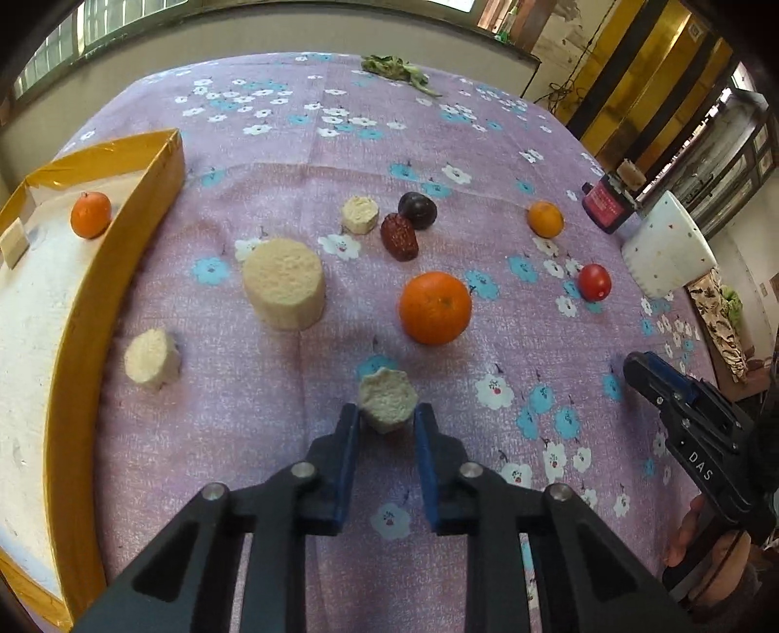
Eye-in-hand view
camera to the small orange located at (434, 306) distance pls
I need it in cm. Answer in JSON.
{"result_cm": 13.3}
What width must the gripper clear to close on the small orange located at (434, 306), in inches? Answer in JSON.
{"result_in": 1.4}
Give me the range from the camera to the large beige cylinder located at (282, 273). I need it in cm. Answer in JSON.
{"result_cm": 12.2}
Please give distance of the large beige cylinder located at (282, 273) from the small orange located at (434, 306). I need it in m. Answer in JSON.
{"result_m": 0.068}
